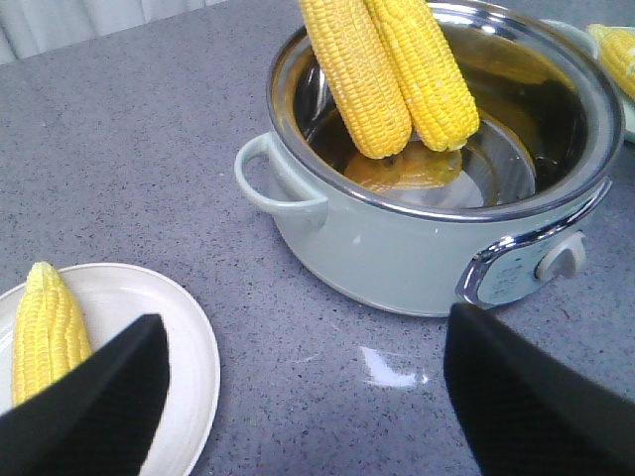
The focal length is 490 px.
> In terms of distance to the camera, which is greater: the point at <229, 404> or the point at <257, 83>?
point at <257, 83>
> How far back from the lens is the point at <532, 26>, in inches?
15.5
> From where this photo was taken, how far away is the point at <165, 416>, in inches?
13.1
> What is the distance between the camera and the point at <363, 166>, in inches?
16.8
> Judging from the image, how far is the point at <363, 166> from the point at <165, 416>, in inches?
9.8
